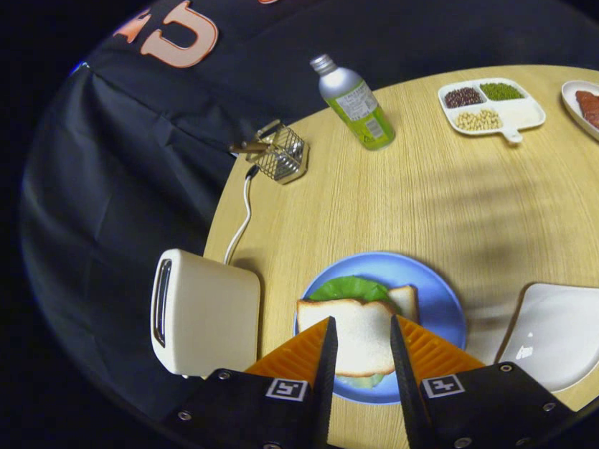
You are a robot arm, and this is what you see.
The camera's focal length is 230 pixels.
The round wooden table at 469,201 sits 8.6 inches from the camera.
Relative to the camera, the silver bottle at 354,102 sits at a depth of 10.6 inches.
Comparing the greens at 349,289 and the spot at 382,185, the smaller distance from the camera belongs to the greens at 349,289.
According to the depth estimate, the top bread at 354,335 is 8.3 inches from the camera.
